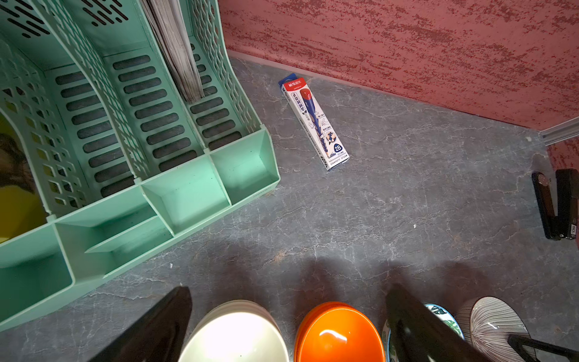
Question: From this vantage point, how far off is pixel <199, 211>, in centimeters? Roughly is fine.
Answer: The camera is separated from pixel <199, 211> by 29 centimeters.

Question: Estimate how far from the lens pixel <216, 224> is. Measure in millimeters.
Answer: In this image, the depth of pixel <216, 224> is roughly 316 millimeters.

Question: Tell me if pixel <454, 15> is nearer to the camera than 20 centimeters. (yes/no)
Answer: No.

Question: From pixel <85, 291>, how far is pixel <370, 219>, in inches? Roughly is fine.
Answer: The actual distance between pixel <85, 291> and pixel <370, 219> is close to 17 inches.

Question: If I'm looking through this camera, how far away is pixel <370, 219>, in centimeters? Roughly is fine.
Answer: The range from the camera to pixel <370, 219> is 38 centimeters.

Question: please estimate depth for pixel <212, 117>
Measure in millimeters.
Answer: The distance from the camera to pixel <212, 117> is 360 millimeters.

